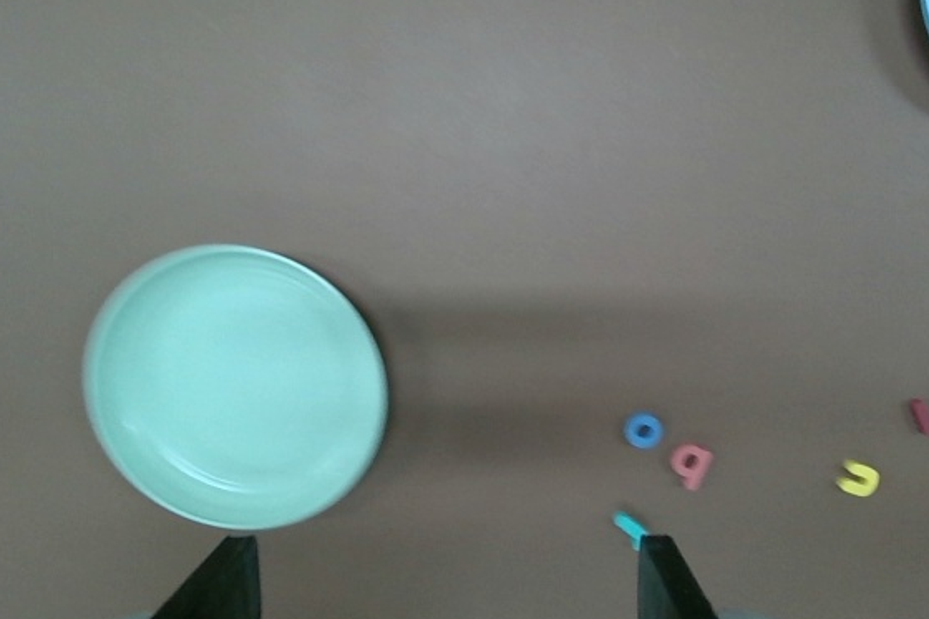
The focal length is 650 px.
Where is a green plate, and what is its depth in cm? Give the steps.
Position in the image: (238, 377)
Edge pixels: (83, 388), (385, 388)
Span in the image = 385 - 83 = 302 px
Real span: about 20.0 cm
Distance from the camera = focal length * real span / span in the image = 650 * 20.0 / 302 = 43.0 cm
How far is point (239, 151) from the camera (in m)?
0.428
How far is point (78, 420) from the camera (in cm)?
45.8
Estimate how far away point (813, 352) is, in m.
0.461
